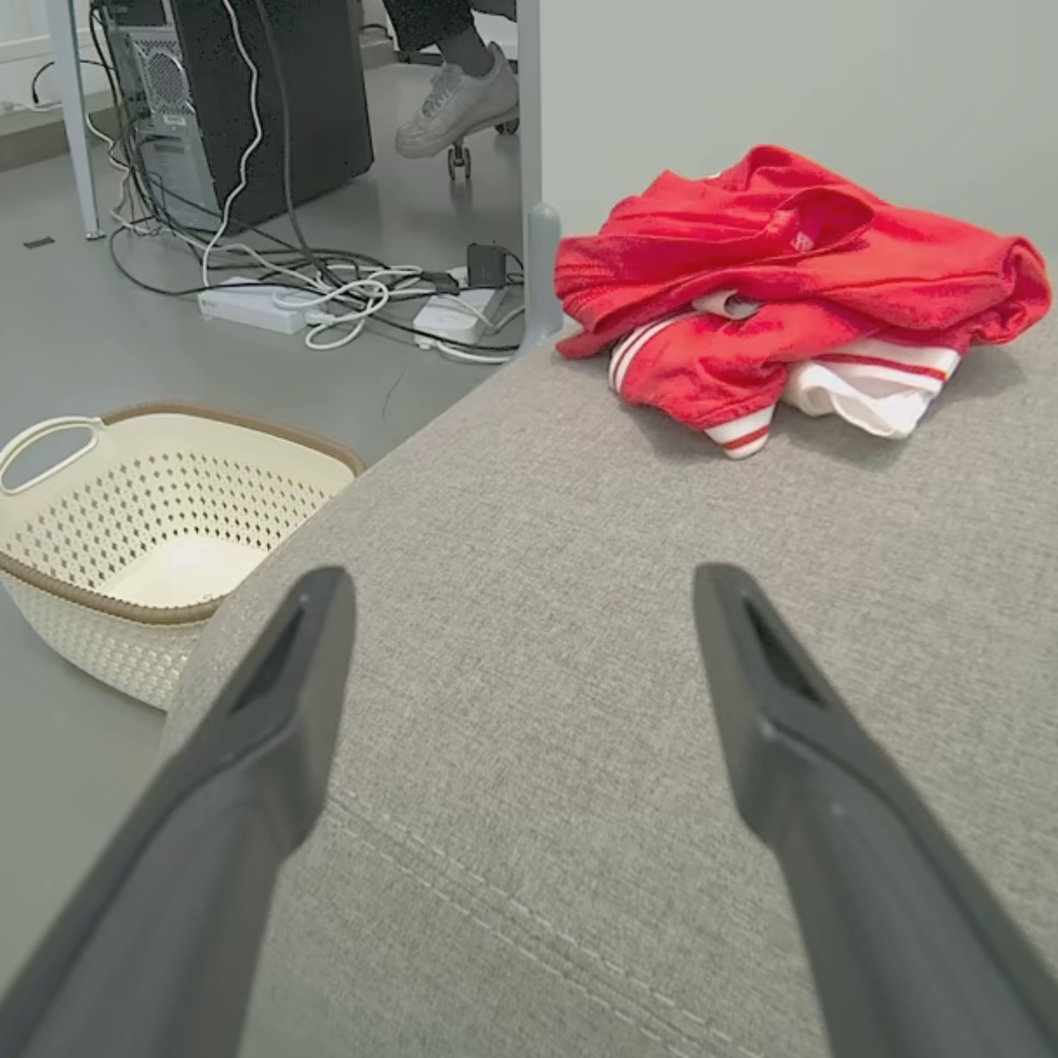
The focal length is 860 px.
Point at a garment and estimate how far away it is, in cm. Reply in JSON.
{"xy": [773, 289], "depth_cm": 30.5}
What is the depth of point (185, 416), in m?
0.775
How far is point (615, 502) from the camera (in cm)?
28.9
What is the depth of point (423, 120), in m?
1.695
